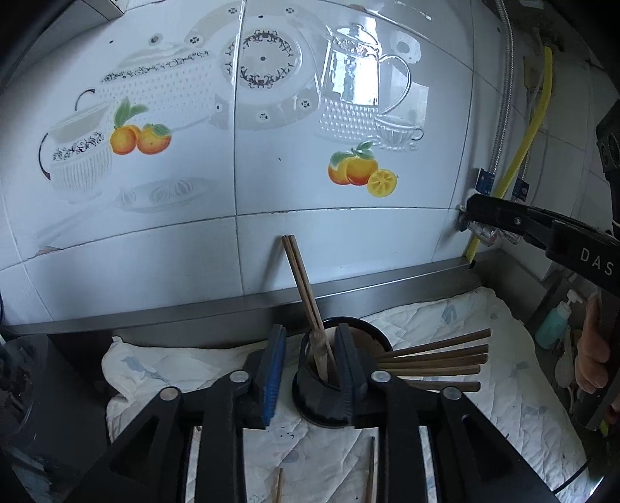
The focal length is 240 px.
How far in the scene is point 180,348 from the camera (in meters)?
0.270

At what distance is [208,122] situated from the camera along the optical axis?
172mm

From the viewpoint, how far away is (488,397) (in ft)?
0.915

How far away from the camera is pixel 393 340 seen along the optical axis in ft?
1.256

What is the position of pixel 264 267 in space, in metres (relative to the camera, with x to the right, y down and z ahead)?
(-0.055, -0.002, 0.287)

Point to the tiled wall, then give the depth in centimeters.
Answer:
(154,193), 18.9 centimeters

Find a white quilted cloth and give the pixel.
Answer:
[484, 391]

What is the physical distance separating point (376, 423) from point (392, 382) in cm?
1.6

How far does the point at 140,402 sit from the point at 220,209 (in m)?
0.295

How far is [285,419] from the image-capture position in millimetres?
267

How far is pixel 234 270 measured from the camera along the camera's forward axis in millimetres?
273

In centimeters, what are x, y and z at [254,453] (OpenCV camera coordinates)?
(-6.8, 22.6, 22.1)

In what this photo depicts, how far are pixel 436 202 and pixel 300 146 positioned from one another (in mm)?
234

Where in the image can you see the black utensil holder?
[337, 380]

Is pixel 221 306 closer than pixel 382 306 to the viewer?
Yes

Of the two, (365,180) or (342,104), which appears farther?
(365,180)

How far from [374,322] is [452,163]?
0.938 feet

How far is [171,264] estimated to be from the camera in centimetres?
23.7

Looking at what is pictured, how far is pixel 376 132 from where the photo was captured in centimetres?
23.2

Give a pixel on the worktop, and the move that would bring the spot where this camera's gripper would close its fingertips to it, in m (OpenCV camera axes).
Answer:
[387, 284], offset (0.117, -0.011, 0.219)

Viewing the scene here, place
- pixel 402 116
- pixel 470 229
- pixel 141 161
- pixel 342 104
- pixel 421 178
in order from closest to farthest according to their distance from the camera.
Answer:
pixel 141 161, pixel 342 104, pixel 402 116, pixel 421 178, pixel 470 229
